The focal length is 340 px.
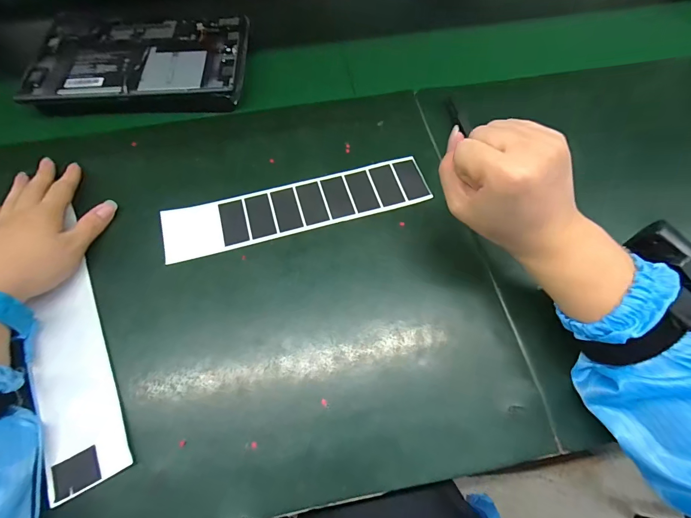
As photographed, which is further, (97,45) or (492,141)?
(97,45)

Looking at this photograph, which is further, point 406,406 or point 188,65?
point 188,65

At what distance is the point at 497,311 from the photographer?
0.310m

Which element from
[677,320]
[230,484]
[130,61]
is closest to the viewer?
[677,320]

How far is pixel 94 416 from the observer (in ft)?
0.994

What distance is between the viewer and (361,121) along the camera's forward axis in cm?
39.3

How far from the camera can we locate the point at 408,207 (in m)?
0.348

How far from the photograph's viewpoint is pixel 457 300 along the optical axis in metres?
0.315

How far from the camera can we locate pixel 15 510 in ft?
0.713

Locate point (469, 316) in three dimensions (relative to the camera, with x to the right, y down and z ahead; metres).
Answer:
(0.108, 0.051, 0.307)

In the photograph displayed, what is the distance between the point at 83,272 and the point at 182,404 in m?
0.160

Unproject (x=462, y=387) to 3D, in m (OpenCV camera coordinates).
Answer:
(0.092, 0.102, 0.280)

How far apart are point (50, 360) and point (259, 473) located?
0.652 ft

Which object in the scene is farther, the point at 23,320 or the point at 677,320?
the point at 23,320

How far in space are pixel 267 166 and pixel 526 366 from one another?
31.0 centimetres

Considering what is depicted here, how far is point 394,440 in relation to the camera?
0.863 ft

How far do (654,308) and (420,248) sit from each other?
0.556 feet

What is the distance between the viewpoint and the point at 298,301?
12.13 inches

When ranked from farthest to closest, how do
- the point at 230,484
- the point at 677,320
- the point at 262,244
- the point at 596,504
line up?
1. the point at 596,504
2. the point at 262,244
3. the point at 230,484
4. the point at 677,320

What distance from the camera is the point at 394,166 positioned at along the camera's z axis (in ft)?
1.210

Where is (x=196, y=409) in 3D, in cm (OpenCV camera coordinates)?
(-11.7, 11.7, 26.6)

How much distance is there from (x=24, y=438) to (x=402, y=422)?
27.1 centimetres

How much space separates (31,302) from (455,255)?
1.199 feet
